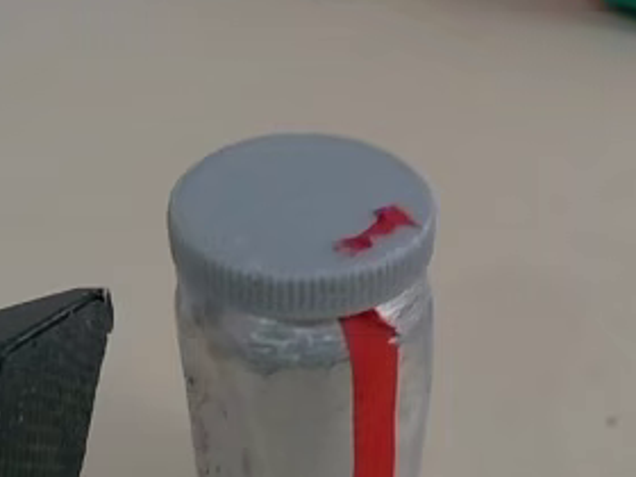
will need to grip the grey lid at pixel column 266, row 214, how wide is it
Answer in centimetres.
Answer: around 4.3 centimetres
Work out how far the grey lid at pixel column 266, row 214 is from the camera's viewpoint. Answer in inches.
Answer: around 5.8 inches
